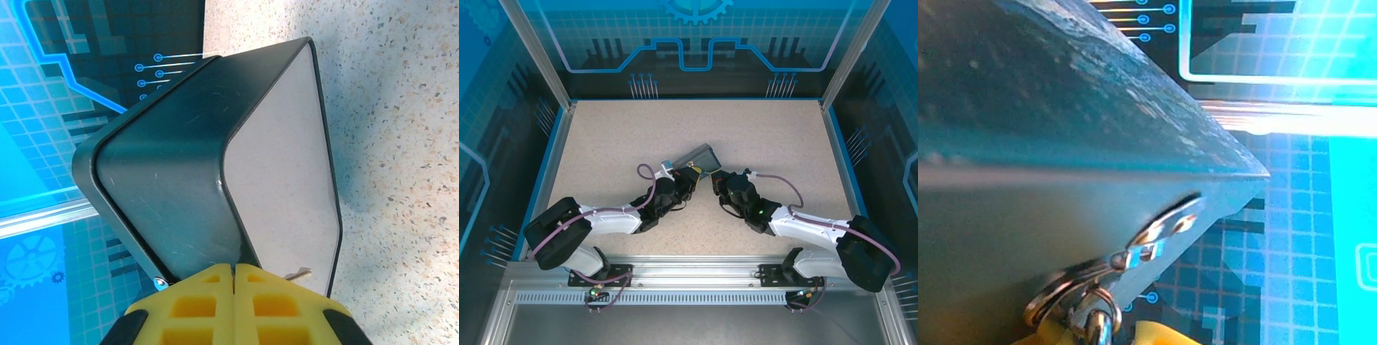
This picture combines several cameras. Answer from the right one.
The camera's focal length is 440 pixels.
From the camera, how far is the spot at x=1279, y=67, in millimetres? Number only.
736
How much farther than the spot at x=989, y=273 is the spot at x=1163, y=286 from the camera, in millimetres? Number only.
645
Compute the norm of the vector from the spot at x=1279, y=67 to the spot at x=1307, y=213. (in millimetres) Number only.
244
What distance separates the spot at x=1291, y=229 from the camera, in millimetres? Number only.
736
Tell me the distance between the spot at x=1291, y=229 and the spot at x=1163, y=286. (in millimetres) Number only.
230
What distance separates the spot at x=1210, y=284 from the camera, in millimetres? Number only.
703
